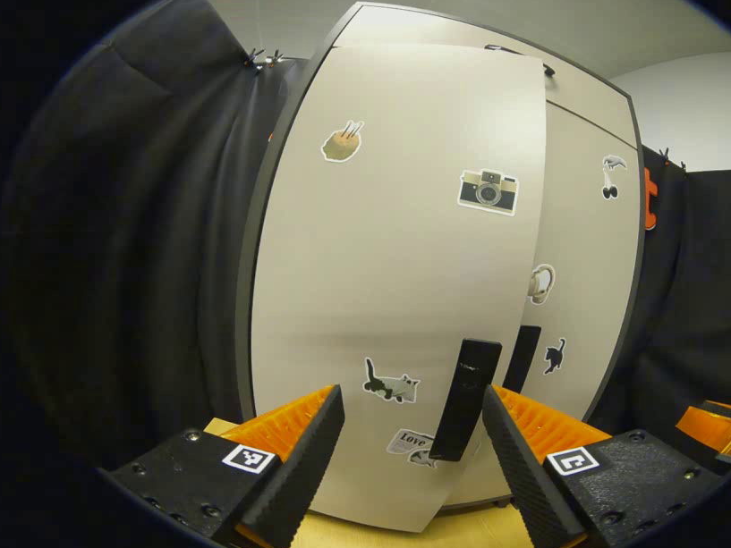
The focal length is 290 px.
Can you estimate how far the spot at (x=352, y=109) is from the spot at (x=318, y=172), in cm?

6.1 centimeters.

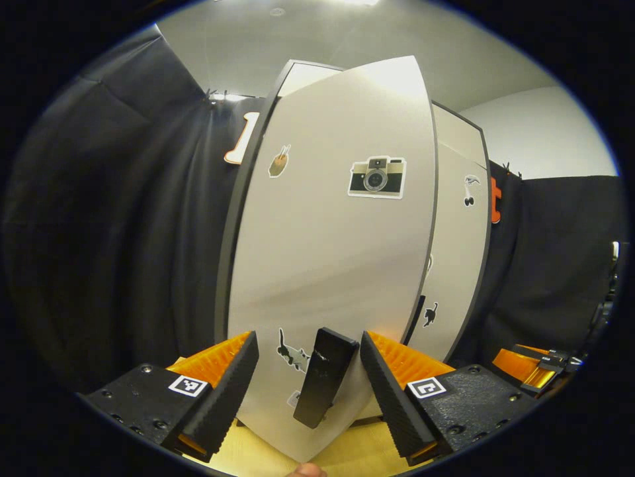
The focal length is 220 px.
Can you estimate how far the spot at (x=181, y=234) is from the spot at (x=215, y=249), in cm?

14.0 centimeters.

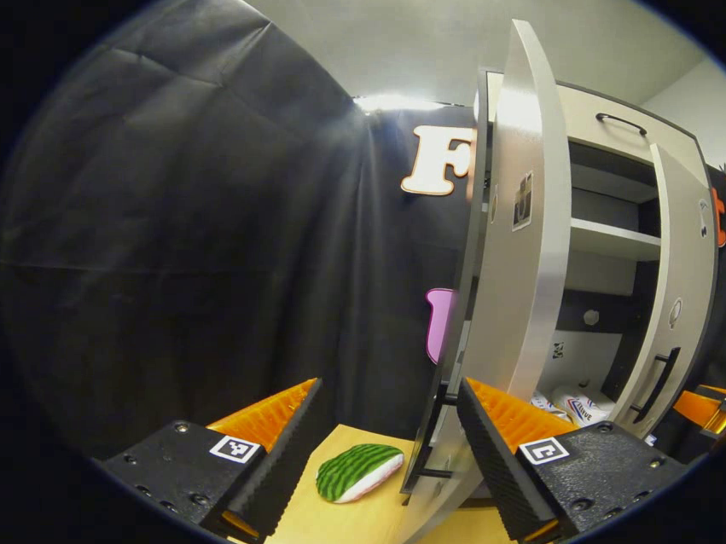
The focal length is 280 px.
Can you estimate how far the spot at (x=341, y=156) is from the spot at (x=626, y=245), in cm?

83.5 centimeters.

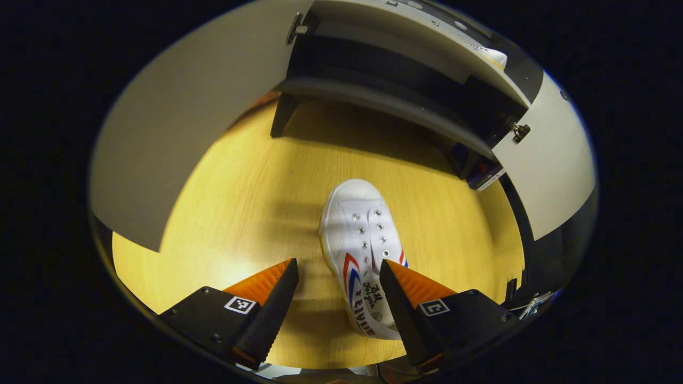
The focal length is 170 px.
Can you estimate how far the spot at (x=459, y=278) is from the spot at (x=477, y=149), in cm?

26.9 centimeters.

